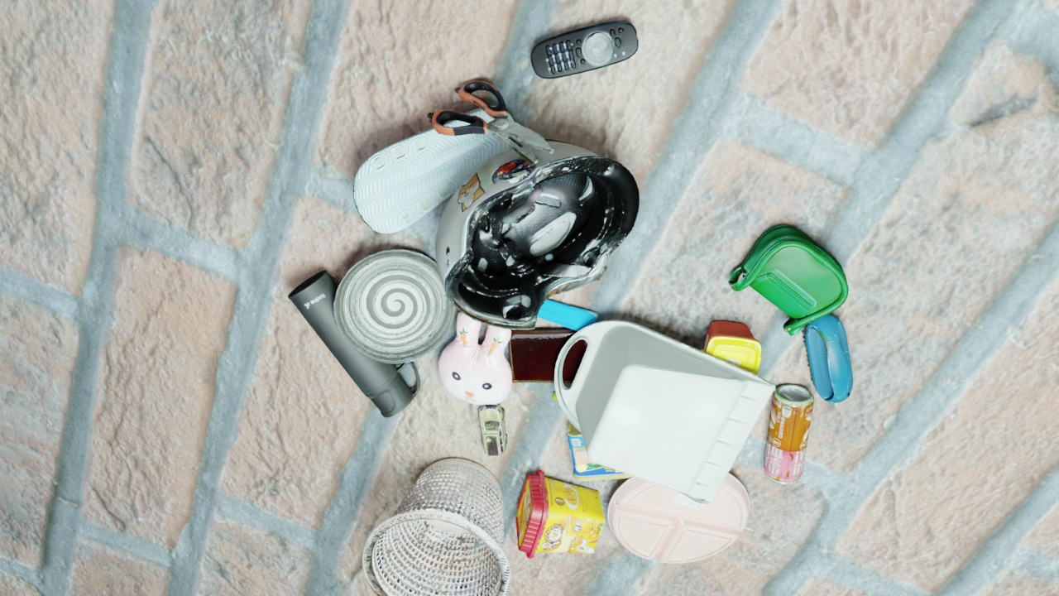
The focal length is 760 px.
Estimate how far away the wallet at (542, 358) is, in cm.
115.7
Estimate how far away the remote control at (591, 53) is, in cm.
95.7
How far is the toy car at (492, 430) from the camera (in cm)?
121.9
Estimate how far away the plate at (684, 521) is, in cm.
122.3
